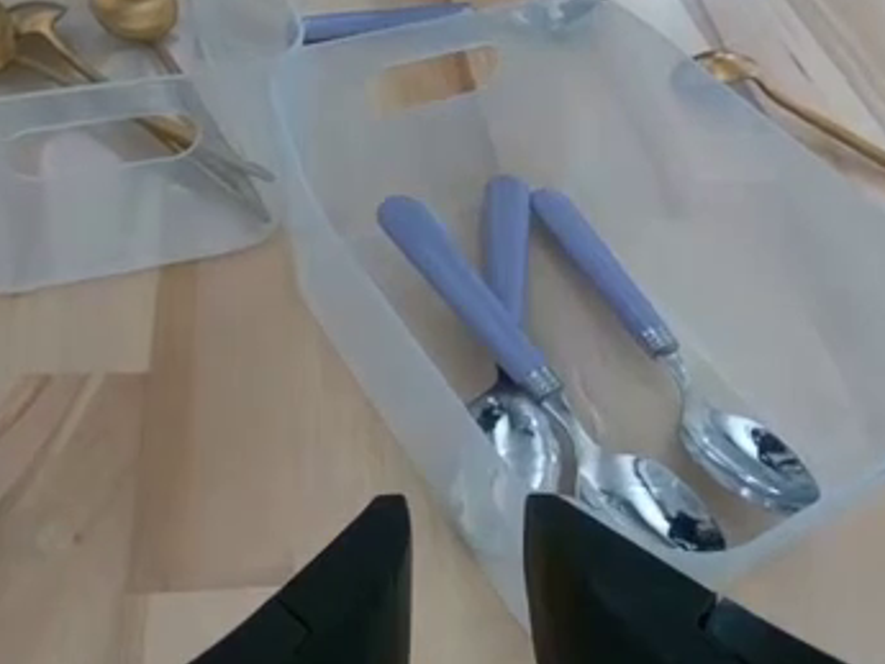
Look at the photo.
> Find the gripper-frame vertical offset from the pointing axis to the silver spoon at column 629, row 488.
0.06 m down.
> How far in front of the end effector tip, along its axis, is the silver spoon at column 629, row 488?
0.13 m.
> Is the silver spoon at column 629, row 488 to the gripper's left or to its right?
Right.
